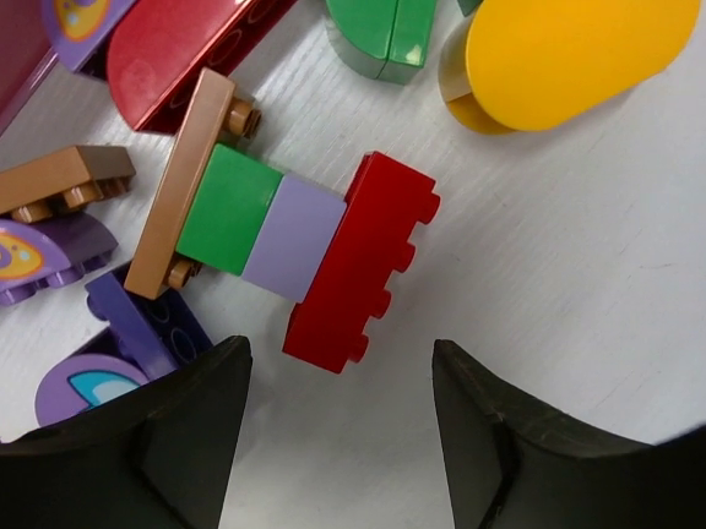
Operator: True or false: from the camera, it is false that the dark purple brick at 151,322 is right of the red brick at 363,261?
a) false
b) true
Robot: b) true
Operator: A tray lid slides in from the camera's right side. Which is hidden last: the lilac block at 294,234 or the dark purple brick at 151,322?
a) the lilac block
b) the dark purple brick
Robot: b) the dark purple brick
